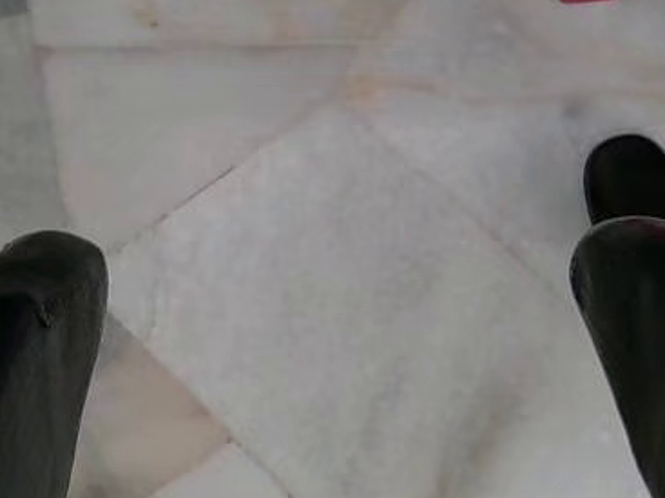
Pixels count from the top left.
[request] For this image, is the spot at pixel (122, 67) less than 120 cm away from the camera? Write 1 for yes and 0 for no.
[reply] 1
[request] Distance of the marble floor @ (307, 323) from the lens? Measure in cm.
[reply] 67.5 cm.
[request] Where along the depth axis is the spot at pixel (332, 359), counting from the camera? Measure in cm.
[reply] 67.4 cm.
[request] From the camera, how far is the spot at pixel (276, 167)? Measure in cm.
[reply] 66.2 cm.
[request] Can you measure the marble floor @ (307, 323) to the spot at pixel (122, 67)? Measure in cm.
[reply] 30.0 cm.
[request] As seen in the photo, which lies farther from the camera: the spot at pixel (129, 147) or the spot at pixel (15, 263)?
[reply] The spot at pixel (129, 147).
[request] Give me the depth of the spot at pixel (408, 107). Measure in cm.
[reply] 62.7 cm.
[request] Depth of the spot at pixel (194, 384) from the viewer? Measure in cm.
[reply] 71.2 cm.
